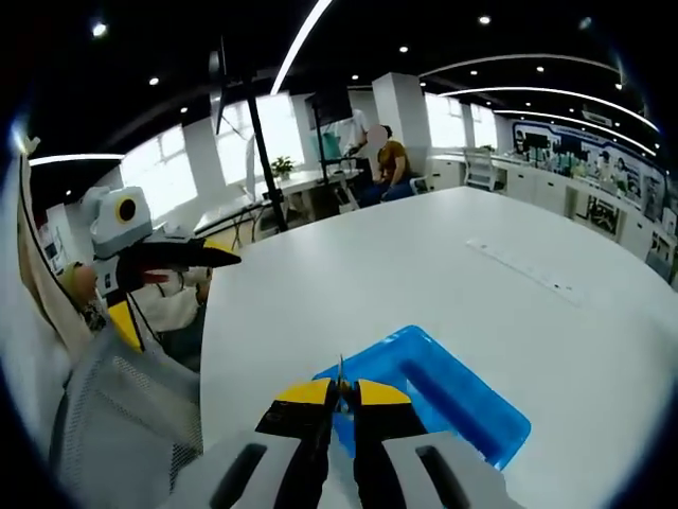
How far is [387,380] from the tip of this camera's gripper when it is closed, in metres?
0.12

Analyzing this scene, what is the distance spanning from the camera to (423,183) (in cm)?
200.9

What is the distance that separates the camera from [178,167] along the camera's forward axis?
2.88m

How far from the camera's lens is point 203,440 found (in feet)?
0.55

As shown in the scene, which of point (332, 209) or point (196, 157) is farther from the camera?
point (196, 157)

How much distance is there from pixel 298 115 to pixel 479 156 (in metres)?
3.22

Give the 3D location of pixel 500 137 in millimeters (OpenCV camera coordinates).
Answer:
(4608, -3896, 4392)

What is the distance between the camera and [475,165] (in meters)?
2.19

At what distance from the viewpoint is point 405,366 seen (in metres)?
0.23

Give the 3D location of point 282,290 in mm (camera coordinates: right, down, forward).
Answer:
(-115, 36, 420)

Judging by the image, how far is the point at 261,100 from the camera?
9.795 ft

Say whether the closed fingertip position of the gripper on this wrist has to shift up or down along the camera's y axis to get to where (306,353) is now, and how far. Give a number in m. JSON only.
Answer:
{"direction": "down", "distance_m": 0.046}

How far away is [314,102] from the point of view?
1478mm

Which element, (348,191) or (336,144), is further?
(348,191)

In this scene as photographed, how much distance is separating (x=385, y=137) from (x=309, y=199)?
1211mm

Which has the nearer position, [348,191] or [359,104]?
[348,191]

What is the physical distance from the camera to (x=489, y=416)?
0.13 metres

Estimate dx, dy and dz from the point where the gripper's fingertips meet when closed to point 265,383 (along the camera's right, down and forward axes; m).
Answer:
(-0.099, 0.078, 0.117)

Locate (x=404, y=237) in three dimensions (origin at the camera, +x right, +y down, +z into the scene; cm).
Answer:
(15.5, -8.5, 53.8)

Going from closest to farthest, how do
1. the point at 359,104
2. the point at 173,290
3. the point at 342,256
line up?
the point at 342,256, the point at 173,290, the point at 359,104

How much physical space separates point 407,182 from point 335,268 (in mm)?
1828

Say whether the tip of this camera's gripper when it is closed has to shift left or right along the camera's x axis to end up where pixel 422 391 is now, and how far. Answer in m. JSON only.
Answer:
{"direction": "right", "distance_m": 0.080}

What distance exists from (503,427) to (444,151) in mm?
5437

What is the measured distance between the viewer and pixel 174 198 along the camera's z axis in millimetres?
3071

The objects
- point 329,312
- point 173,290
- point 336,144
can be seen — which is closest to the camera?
point 329,312

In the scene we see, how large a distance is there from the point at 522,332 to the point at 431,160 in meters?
3.37

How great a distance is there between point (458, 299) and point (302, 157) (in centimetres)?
423.5
